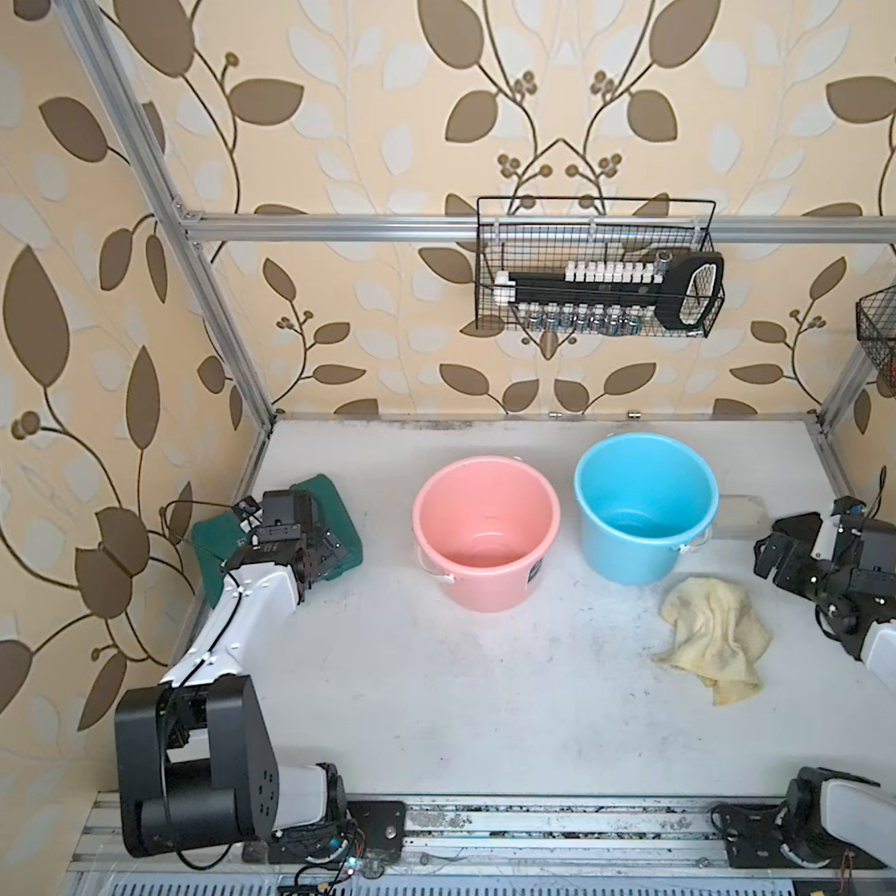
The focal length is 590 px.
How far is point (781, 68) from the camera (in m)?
0.782
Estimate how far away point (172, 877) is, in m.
0.738
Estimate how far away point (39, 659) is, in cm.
68.4
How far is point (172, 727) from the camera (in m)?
0.456
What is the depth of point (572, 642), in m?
0.930
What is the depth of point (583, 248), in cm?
94.1
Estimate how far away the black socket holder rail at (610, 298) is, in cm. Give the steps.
Opposite edges: (608, 260), (613, 336)
True size ≈ 11.5 cm
Size in pixels = sqrt((613 - 608)^2 + (336 - 260)^2) = 76 px
Distance = focal length * true size / size in pixels = 590 * 11.5 / 76 = 89.3 cm
